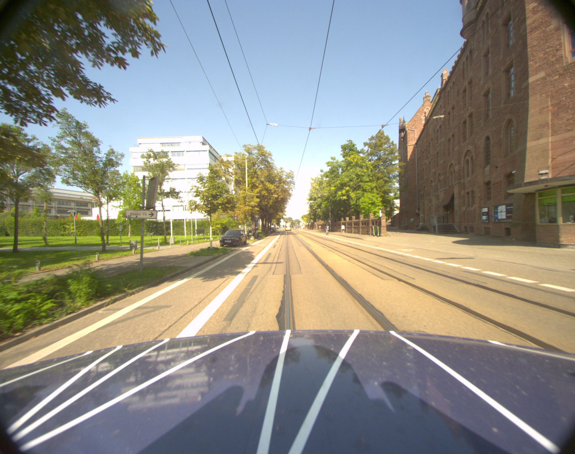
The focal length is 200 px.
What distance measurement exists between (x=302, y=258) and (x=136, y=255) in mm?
10245

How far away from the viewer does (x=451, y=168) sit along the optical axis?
26.1 meters

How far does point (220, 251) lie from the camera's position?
44.1 feet

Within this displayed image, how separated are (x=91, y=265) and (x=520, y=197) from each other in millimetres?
24153

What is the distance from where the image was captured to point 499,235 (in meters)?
15.5

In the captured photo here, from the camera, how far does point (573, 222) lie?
898cm

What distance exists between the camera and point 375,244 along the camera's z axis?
1750 centimetres

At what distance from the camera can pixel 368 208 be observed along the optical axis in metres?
32.3

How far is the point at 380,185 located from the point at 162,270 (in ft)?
132

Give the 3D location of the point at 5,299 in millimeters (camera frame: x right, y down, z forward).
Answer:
(-4687, 1165, 3338)

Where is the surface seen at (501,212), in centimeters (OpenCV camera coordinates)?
(1592, -125, 1506)

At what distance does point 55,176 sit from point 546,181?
2549 cm

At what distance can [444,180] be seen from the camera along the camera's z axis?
90.9 ft

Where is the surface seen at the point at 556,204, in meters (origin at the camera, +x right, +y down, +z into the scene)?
(12.29, -1.16, 9.28)

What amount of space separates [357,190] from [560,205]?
112 feet

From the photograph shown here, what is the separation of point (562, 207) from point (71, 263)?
83.8 feet

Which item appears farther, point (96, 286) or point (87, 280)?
point (96, 286)

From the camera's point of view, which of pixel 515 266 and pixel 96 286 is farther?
pixel 515 266

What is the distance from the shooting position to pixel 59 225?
1541 inches

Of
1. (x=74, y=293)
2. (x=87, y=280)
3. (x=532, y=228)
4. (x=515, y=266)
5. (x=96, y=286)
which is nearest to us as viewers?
(x=74, y=293)

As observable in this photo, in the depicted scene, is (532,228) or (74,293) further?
(532,228)

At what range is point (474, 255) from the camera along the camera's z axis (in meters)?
10.1

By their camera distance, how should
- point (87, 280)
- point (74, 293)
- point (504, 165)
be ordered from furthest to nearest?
point (504, 165) → point (87, 280) → point (74, 293)
